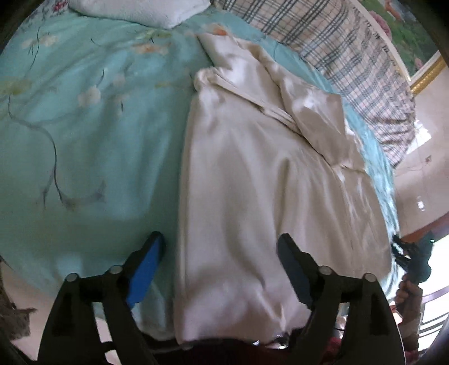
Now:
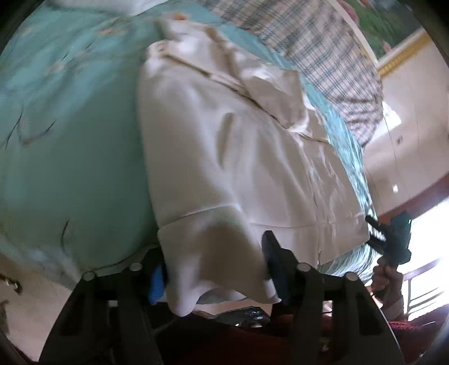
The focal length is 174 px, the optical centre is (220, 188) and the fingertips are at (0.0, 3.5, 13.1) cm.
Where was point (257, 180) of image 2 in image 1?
[308, 238]
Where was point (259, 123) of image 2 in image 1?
[310, 166]
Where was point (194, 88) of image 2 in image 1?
[251, 130]
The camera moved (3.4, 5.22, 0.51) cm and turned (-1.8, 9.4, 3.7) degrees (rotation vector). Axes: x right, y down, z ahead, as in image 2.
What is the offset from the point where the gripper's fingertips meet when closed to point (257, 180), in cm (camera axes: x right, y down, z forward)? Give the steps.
In image 1: (308, 238)
Lens distortion: too large to triangulate
Depth by eye ≈ 19.8 cm
Right of the camera = (x - centre x) · depth / focal length = (257 - 220) · 19.8 / 174 = 4.2 cm
Down from the camera = (y - centre y) · depth / focal length = (180 - 188) · 19.8 / 174 = -0.9 cm
Offset = (right, down, depth) - fingertips = (4.2, -0.9, 19.8) - (0.0, 3.5, 13.1) = (4.2, -4.4, 6.7) cm
Between the fingers? no
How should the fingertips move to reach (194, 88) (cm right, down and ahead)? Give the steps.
In image 1: (251, 130)
Lens distortion: too large to triangulate
Depth by eye ≈ 19.9 cm
Right of the camera ≈ -3.5 cm
Down from the camera ≈ -13.2 cm
Offset = (right, down, depth) - fingertips = (-3.5, -13.2, 19.9) - (0.0, 3.5, 13.1) = (-3.5, -16.7, 6.8) cm
Between the fingers? no
